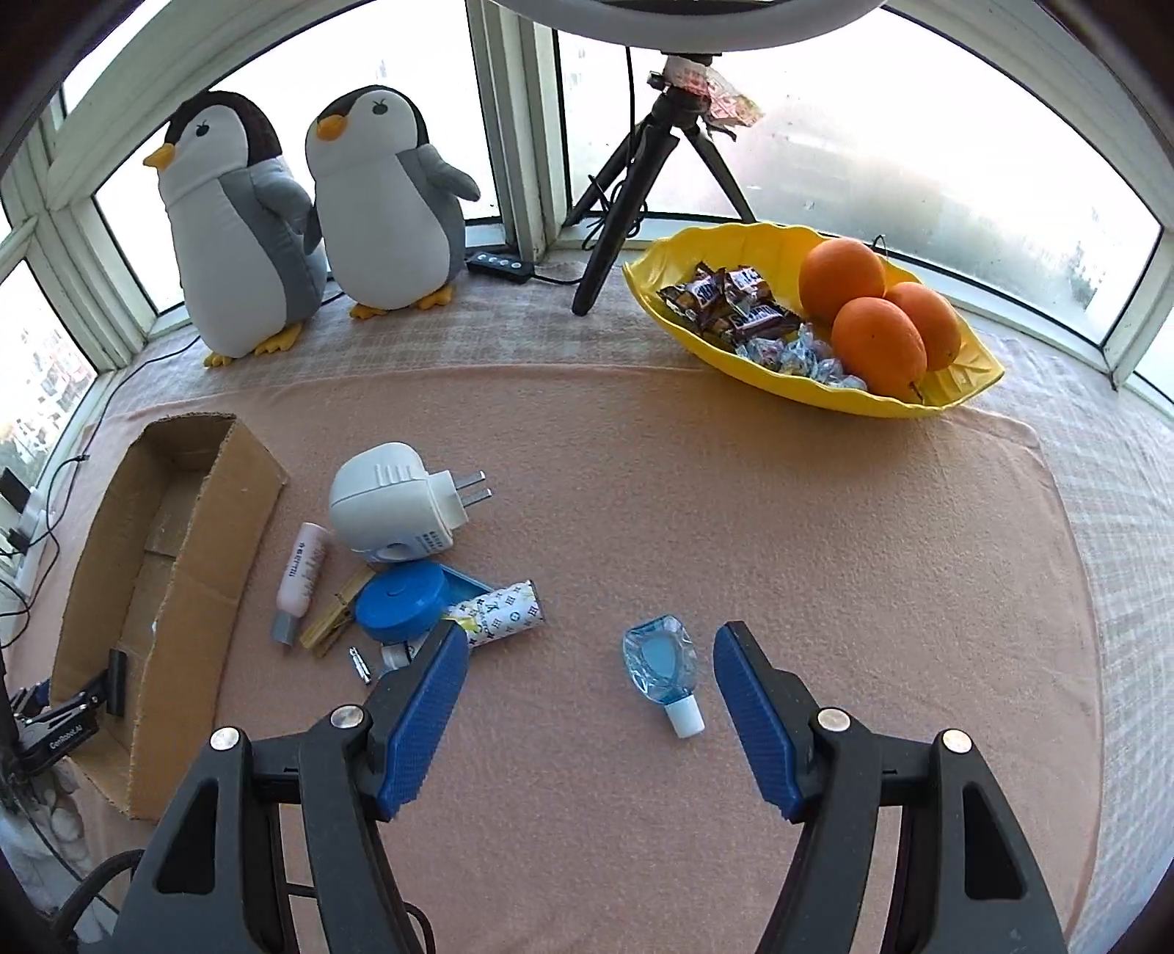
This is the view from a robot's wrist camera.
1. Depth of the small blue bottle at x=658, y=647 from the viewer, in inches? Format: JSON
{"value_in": 8}
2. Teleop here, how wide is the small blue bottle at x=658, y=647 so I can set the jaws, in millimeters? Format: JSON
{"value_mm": 27}
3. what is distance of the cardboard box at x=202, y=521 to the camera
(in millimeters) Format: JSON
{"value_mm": 186}
